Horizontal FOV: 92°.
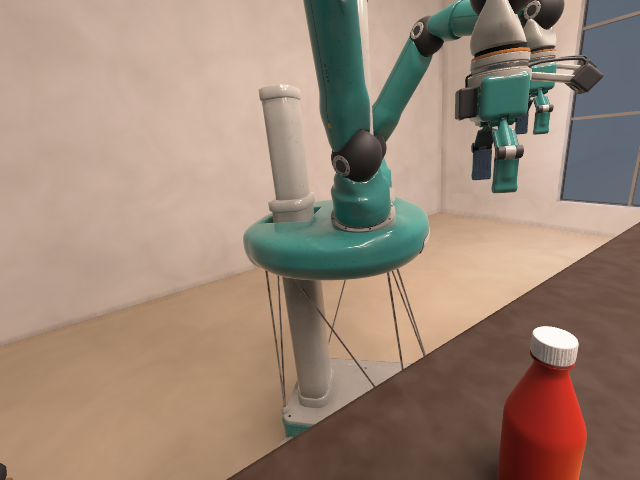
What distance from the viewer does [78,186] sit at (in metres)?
2.147

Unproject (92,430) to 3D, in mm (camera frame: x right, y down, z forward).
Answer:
(-986, 826, 1348)

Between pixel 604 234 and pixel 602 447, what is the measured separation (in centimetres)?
342.8

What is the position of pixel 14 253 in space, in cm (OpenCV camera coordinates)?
(-200.5, 8.9, 204.2)

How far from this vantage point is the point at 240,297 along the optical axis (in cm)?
242.2

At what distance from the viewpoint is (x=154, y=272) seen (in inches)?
99.02

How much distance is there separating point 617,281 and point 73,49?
113.55 inches

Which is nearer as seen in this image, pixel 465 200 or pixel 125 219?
pixel 125 219

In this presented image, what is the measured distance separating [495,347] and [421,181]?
374.9 cm

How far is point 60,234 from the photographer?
2.148m

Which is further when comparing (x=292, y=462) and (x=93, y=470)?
(x=93, y=470)

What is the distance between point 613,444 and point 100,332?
8.512 feet

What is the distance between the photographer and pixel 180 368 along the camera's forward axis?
168.3cm

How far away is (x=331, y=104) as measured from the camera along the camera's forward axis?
1.896 ft

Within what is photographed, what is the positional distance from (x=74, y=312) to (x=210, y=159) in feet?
4.996

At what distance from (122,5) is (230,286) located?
2.115 m

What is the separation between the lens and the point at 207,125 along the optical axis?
2.503 metres

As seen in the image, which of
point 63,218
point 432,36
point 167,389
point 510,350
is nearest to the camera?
point 510,350

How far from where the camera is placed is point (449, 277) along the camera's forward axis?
2.383m

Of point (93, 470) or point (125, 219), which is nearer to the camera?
point (93, 470)

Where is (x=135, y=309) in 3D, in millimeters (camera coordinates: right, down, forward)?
(-1430, 539, 2410)

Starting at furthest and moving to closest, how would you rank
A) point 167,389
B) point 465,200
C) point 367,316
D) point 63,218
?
point 465,200 → point 63,218 → point 367,316 → point 167,389

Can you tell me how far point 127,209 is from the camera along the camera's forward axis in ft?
7.638
